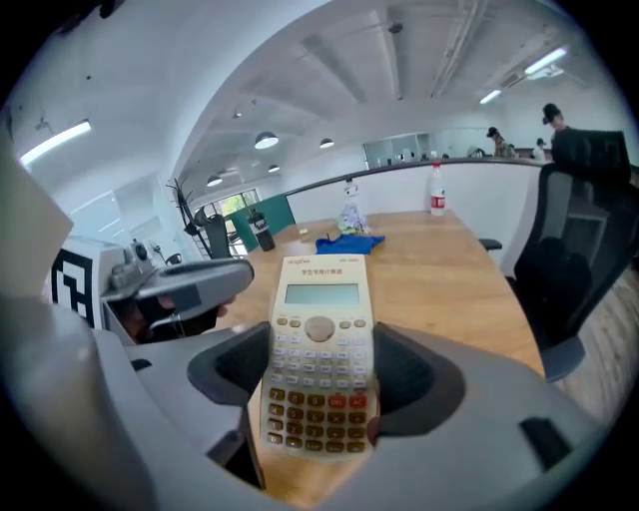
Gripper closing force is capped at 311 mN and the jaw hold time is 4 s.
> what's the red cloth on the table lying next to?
The cloth is blue, not red
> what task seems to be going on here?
The gripper is holding a calculator over the table, likely picking it up or placing it.
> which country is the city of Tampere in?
Tampere is in Finland.
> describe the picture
A wrist or hand-held gripper camera view of a pale calculator between two dark jaws, with a wooden table, bottles, a blue cloth and an office chair in a bright office behind.
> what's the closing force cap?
311 mN
> Find which of the point at x=278, y=131 and the calculator located at x=318, y=328 lies farther from the camera.
the point at x=278, y=131
> Tell me the distance from the viewpoint to the point at x=436, y=137. In m, please. Roughly is fine.
3.4 meters
